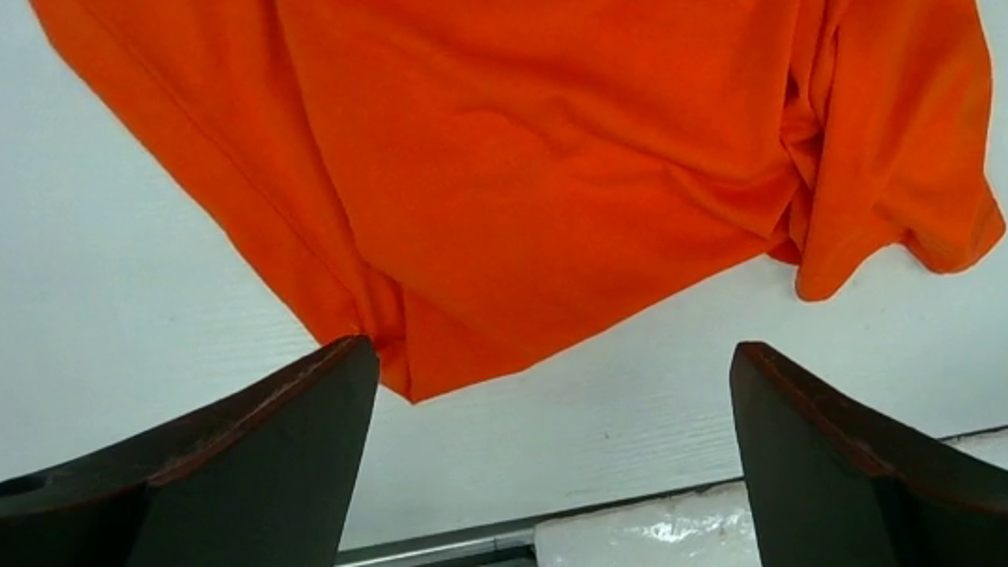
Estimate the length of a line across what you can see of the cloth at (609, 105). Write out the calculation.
Actual size ≈ 37.0 cm
Edge pixels: (107, 105), (990, 105)
Size in the image = 990 - 107 = 883 px
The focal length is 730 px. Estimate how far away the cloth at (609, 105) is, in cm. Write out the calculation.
Distance = focal length × actual size / size in the image = 730 × 37.0 / 883 = 30.6 cm
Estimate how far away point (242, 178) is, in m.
0.305
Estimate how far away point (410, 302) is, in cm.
32.6
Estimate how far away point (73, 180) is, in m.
0.301
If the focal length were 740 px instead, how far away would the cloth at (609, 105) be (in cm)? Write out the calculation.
Distance = focal length × actual size / size in the image = 740 × 37.0 / 883 = 31.0 cm
